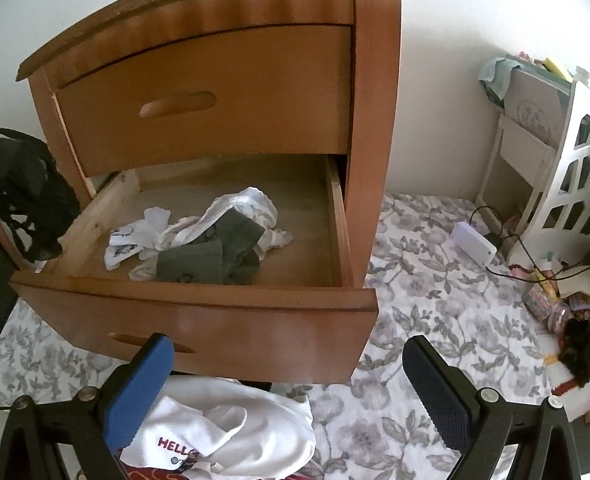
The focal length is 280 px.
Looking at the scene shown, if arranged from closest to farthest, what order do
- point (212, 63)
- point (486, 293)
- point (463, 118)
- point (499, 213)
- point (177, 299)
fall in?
point (177, 299)
point (212, 63)
point (486, 293)
point (463, 118)
point (499, 213)

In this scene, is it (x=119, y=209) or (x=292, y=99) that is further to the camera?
(x=119, y=209)

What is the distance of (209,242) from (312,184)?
0.217m

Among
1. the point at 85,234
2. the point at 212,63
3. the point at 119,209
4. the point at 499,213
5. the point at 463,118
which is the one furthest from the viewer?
the point at 499,213

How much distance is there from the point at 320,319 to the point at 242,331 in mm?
58

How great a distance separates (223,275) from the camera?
0.264m

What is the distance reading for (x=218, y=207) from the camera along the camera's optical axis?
287 millimetres

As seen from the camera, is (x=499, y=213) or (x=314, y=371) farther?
(x=499, y=213)

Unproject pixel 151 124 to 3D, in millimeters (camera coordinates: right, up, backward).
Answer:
(-170, 140, -275)

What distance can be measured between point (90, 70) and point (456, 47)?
718 mm

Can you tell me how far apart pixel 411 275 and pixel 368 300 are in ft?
1.284

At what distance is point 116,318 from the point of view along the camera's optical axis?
0.628 feet

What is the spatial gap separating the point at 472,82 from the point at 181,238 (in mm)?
729

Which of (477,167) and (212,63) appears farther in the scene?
(477,167)

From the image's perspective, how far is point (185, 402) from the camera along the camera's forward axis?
27.9cm

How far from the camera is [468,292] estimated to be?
467mm

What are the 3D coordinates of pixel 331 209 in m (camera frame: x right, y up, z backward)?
(0.043, 0.036, -0.320)

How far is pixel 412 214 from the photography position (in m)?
0.644

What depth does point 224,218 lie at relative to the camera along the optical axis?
28.6 centimetres

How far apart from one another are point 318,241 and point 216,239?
0.127 metres

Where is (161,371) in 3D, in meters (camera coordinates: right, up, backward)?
(-0.053, -0.052, -0.091)

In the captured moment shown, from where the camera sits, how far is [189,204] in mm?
411

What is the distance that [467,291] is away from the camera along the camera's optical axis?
468 mm
